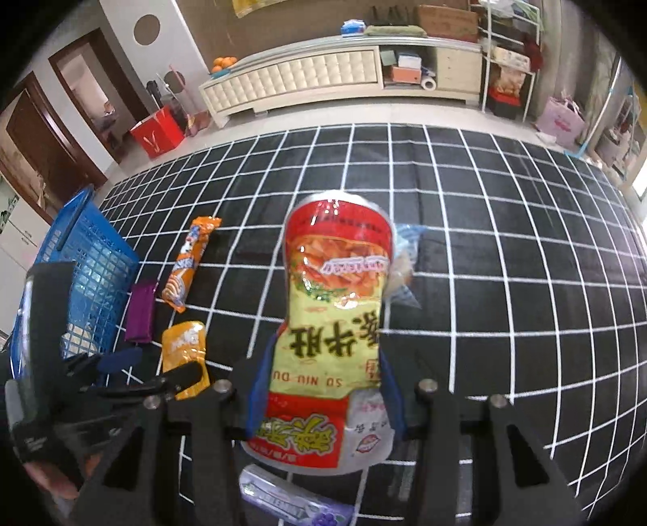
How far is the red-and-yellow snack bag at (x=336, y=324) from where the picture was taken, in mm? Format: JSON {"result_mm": 100}
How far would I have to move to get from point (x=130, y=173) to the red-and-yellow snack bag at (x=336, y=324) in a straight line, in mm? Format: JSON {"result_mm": 2624}
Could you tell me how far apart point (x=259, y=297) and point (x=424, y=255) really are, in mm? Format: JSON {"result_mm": 146}
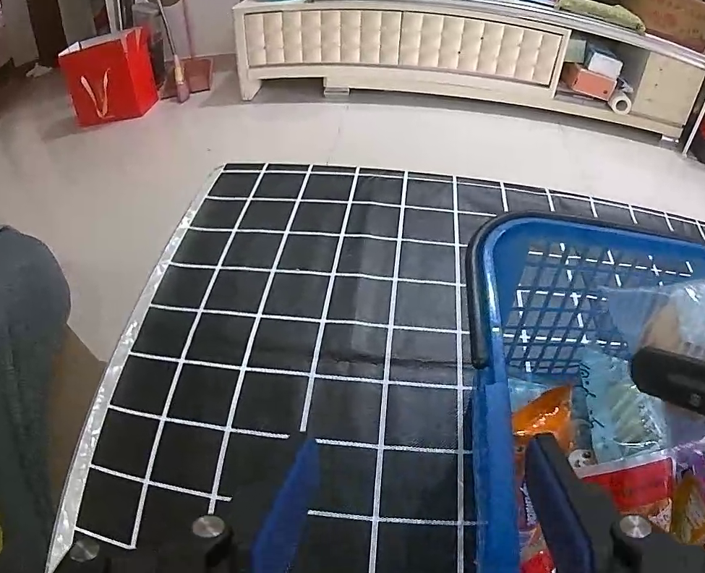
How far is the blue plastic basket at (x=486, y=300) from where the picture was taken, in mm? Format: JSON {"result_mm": 176}
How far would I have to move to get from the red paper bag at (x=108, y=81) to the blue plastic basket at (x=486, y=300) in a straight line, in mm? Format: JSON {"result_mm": 1825}
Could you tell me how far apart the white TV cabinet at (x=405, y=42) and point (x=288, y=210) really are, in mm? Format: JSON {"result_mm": 1214}
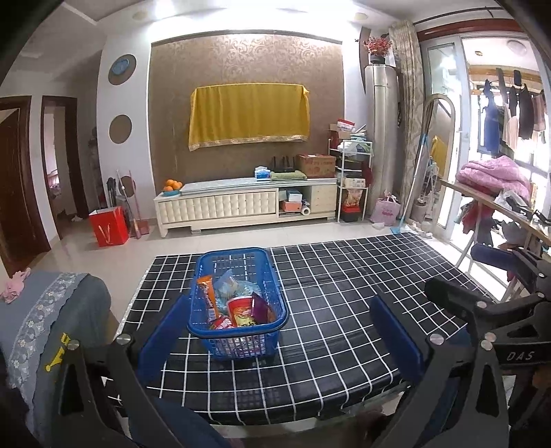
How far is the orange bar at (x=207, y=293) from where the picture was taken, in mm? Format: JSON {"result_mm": 423}
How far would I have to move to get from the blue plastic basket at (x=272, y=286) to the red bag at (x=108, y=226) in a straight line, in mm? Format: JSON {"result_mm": 1987}
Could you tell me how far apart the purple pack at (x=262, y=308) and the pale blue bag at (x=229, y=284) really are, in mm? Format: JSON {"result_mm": 104}
